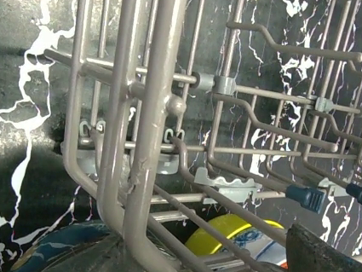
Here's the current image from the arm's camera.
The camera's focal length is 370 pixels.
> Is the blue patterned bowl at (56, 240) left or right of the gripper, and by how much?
Left by 8.7 centimetres
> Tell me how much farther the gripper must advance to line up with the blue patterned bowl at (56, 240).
Roughly 2.2 centimetres
